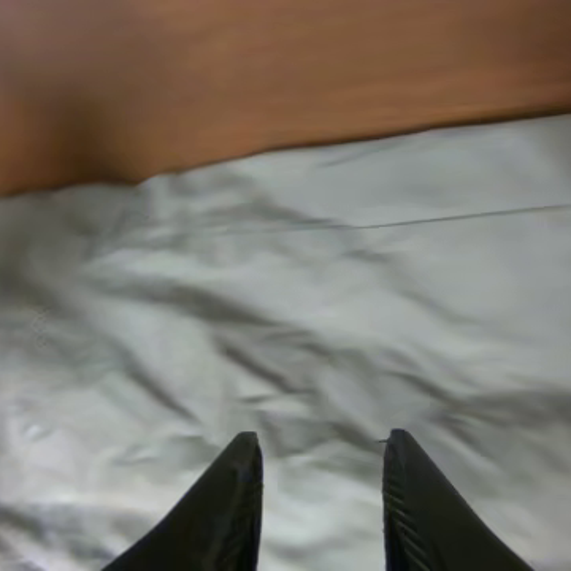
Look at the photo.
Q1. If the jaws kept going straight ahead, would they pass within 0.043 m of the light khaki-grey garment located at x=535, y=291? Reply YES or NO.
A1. NO.

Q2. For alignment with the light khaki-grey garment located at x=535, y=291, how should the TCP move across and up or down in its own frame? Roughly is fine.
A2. It's 10 cm right and 3 cm down in the gripper's frame.

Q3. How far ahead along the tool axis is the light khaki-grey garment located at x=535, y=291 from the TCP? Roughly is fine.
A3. 15 cm more.

